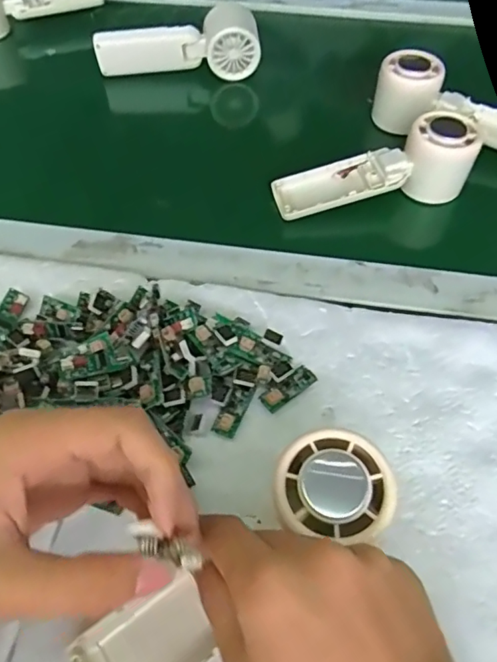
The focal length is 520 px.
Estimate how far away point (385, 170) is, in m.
0.40
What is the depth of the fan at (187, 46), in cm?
54.6
